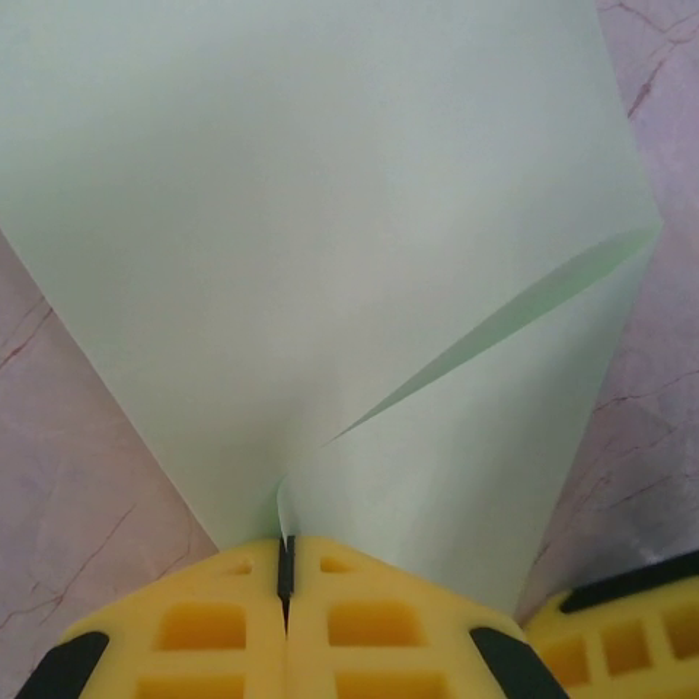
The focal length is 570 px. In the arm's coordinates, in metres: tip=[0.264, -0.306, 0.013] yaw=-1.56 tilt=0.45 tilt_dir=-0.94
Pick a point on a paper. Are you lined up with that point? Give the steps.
Paper: at (265, 203)
Going straight down, the gripper lands at: (284, 565)
Gap right in the picture ≈ -0.002 m
Gap up in the picture ≈ 0.058 m
Picture right, in the arm's axes = (cos(yaw), sin(yaw)) = (cos(-1.56), sin(-1.56)) = (0.011, -1.000)
Picture up, in the arm's axes = (-sin(yaw), cos(yaw)) = (1.000, 0.011)
Move = gap right × picture right + gap up × picture up = -0.002 × (0.011, -1.000) + 0.058 × (1.000, 0.011) = (0.058, 0.003) m
Target = tip + move = (0.264, -0.306) + (0.058, 0.003) = (0.322, -0.303) m
Distance to move = √(0.058² + 0.003²) = 0.058 m
Lined up (within 0.02 m)? 0.058 ≥ 0.02, so no
